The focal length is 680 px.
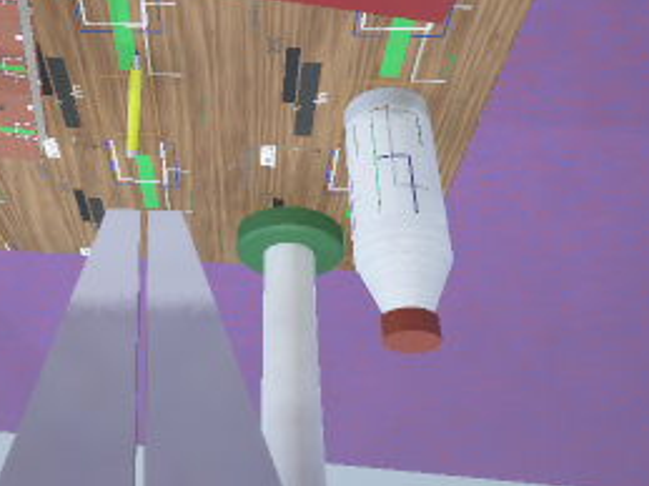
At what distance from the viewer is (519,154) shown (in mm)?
1891

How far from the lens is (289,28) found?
398 mm

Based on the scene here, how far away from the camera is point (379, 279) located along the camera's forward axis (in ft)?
1.291

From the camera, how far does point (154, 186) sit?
53.4 centimetres

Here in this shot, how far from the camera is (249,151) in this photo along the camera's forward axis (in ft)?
1.635

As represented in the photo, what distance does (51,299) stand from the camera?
263.6 centimetres

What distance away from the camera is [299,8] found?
1.264 feet

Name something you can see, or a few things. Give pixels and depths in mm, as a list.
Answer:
- bottle [397, 214]: 398 mm
- pen [134, 106]: 438 mm
